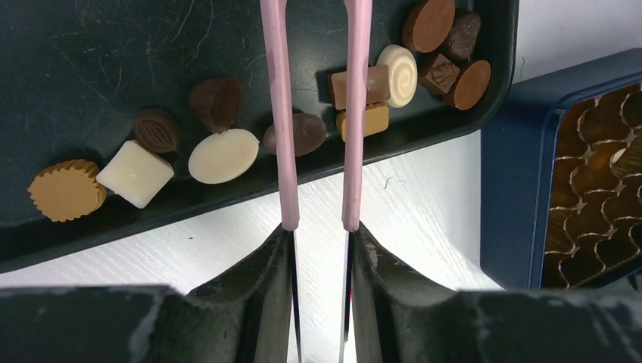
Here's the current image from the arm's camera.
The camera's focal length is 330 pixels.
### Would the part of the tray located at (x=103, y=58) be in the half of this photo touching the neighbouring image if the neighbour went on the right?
no

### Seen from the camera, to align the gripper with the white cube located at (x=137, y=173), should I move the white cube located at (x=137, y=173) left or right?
right

